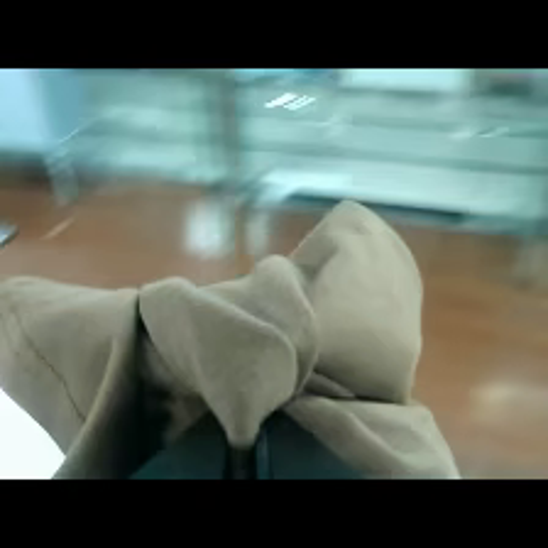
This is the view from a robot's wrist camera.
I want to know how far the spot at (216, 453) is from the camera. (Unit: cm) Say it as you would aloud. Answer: Fifteen centimetres.
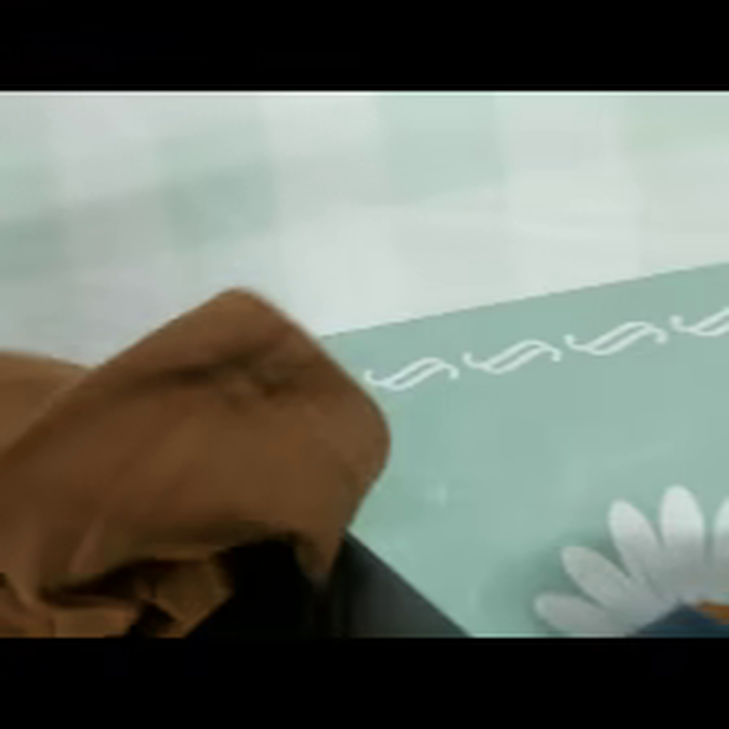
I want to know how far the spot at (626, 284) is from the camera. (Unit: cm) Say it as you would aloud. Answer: Twenty-seven centimetres.
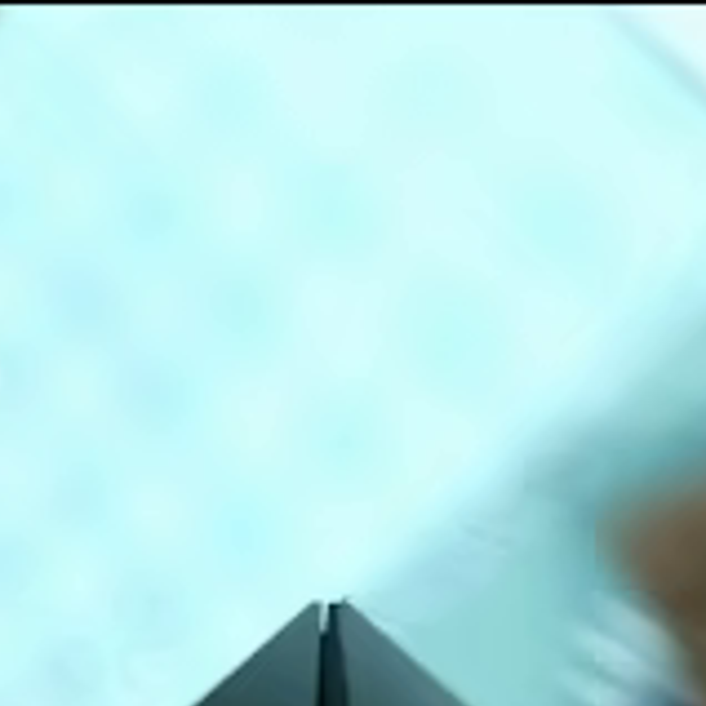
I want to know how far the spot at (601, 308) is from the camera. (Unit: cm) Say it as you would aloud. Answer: Forty-eight centimetres.
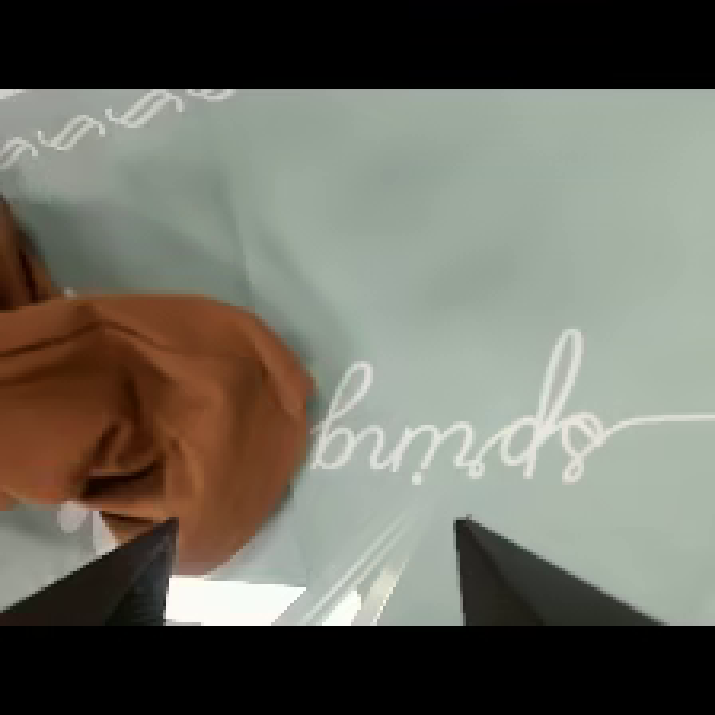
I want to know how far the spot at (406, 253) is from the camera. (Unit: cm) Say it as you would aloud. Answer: Twenty-two centimetres.
